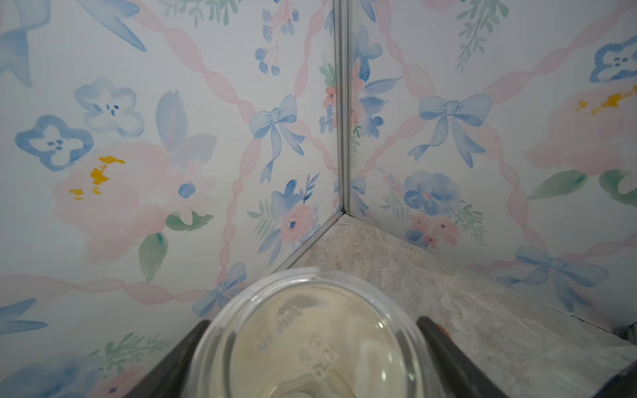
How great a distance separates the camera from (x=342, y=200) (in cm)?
83.6

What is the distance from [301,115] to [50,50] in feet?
1.36

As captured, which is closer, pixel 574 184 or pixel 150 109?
pixel 150 109

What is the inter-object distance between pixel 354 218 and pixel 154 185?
1.930 ft

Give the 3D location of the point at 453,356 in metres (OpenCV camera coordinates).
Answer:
(0.045, 0.047, 0.072)

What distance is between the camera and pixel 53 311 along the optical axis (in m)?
0.32

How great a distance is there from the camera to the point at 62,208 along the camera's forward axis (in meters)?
0.30

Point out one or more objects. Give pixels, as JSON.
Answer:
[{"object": "clear lidless jar", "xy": [311, 344]}]

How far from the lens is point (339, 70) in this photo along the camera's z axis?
599mm

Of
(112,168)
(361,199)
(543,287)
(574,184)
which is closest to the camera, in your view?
(112,168)

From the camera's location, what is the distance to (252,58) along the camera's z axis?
1.406 ft

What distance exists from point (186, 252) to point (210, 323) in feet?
1.40

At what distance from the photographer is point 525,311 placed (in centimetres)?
49.9

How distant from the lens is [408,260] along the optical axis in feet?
2.08

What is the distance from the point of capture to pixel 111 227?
34.5cm

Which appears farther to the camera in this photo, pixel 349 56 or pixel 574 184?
pixel 349 56

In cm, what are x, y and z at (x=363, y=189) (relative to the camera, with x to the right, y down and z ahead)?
(17.3, -4.5, 78.0)

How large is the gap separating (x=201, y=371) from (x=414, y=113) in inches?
24.28
